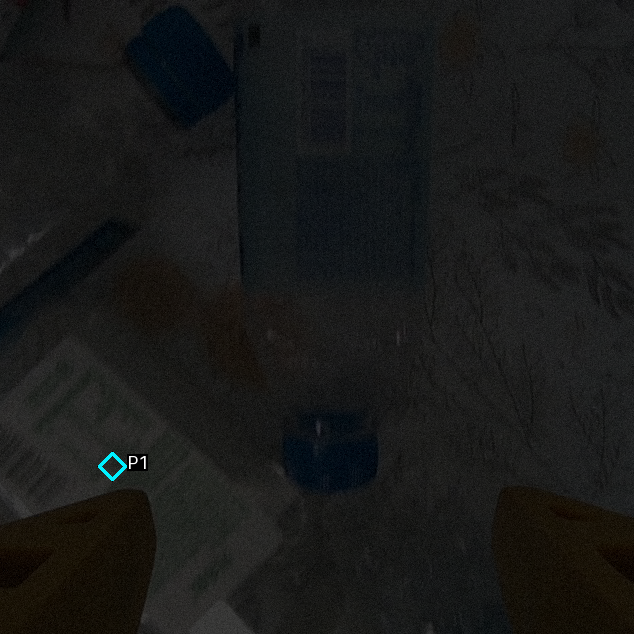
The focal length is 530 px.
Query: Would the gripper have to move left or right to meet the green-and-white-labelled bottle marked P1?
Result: Left.
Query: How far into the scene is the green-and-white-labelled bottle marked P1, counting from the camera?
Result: 6.4 inches.
